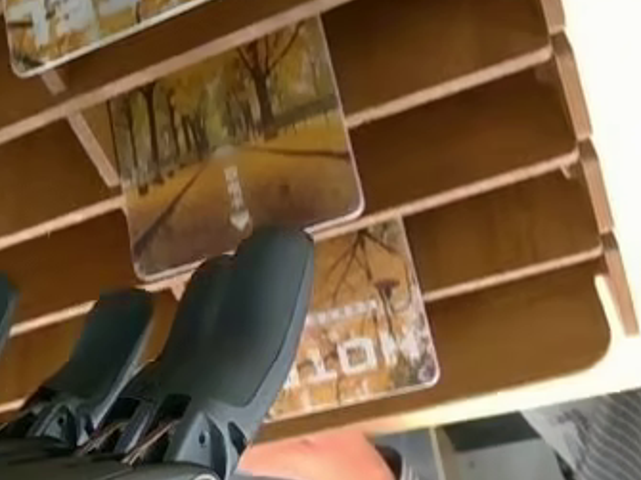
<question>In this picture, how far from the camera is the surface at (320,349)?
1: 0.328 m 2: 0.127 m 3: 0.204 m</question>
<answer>3</answer>
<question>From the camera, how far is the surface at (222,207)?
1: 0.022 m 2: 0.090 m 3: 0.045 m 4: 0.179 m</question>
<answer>4</answer>
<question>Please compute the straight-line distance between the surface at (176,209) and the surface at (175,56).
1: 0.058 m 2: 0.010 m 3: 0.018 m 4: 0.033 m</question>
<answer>4</answer>
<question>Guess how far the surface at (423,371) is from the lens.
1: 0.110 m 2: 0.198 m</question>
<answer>2</answer>
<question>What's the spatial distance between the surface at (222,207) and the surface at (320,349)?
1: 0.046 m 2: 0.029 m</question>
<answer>1</answer>
